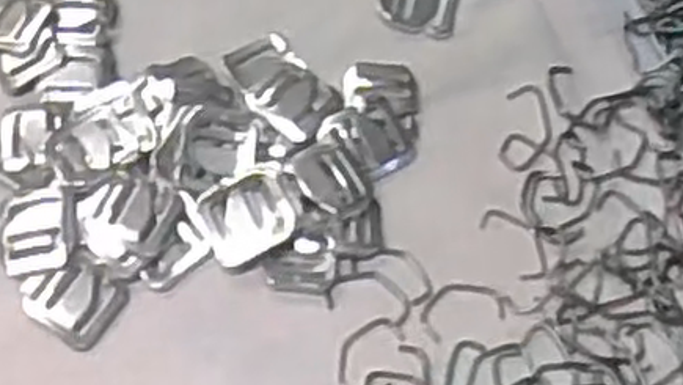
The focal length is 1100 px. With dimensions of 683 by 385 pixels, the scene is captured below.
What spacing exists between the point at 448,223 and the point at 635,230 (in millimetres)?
72

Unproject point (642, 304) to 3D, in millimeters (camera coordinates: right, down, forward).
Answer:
(112, 41, 435)

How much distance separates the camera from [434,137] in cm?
46.5

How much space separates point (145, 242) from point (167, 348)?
0.04 m

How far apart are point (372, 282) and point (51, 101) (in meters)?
0.15

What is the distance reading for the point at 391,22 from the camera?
486mm

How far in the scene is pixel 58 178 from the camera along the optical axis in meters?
0.43

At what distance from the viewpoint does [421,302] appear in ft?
1.42

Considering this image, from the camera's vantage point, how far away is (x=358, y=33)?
18.90 inches

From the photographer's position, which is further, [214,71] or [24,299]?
[214,71]

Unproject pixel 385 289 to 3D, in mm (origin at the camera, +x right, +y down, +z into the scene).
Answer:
(16, 37, 433)

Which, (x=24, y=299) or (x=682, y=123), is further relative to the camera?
(x=682, y=123)

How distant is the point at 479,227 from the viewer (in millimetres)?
448

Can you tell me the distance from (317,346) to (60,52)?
16.7 cm

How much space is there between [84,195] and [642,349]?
220 millimetres

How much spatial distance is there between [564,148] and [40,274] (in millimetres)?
218

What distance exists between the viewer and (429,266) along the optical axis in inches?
17.29

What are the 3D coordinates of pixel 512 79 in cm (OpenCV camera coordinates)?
(7.2, -4.9, 47.8)

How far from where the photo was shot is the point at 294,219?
42.8cm

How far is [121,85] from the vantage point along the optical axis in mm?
456

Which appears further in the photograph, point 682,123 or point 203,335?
point 682,123
